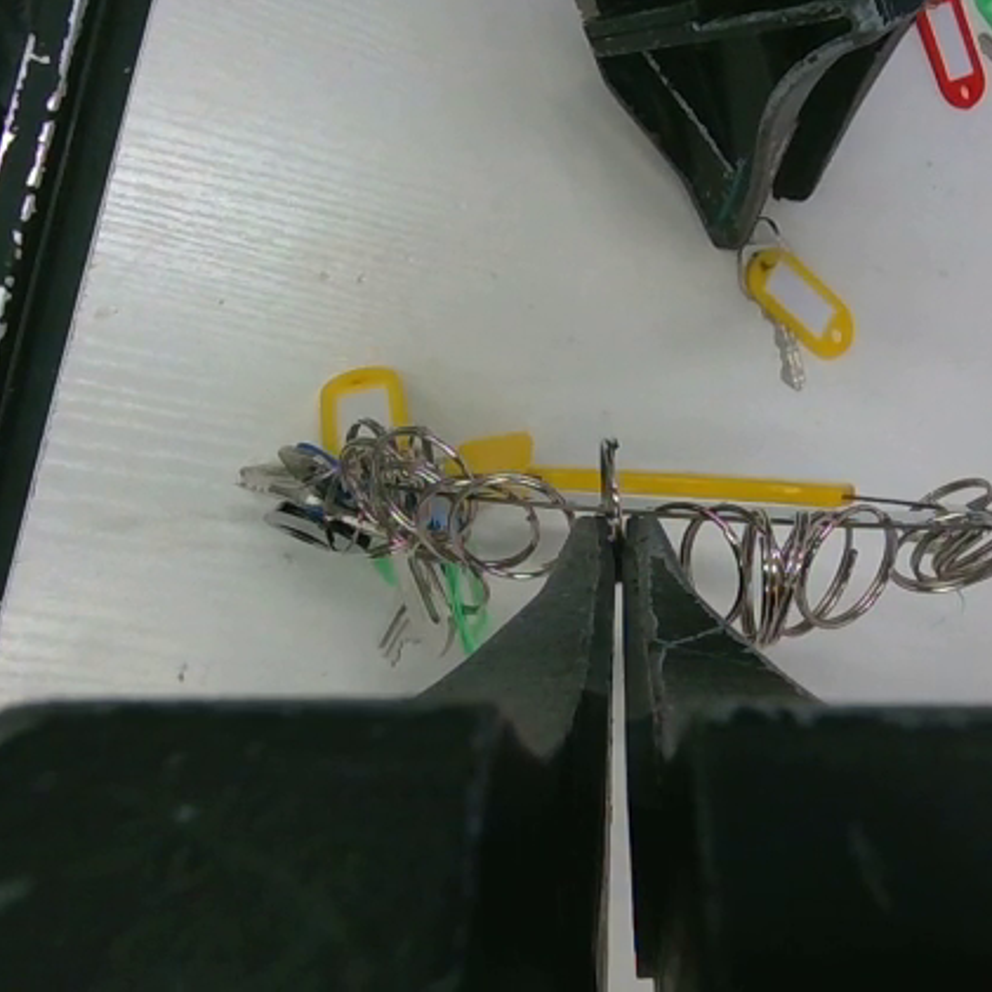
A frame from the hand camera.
Prompt: Numbering the items starting from the image's left edge, which gets number 1, the red-tagged key at x=946, y=24 or the yellow tag at x=788, y=291?
Response: The yellow tag.

Prompt: To set a block down between the red-tagged key at x=946, y=24 and the yellow tag at x=788, y=291 in the image, which side of the red-tagged key at x=946, y=24 should it go on, right or left?
Response: Left.

Prompt: With y growing downward, would a filter keeping objects whose y is smaller than the y of the red-tagged key at x=946, y=24 keep the yellow tag at x=788, y=291?
Response: No.

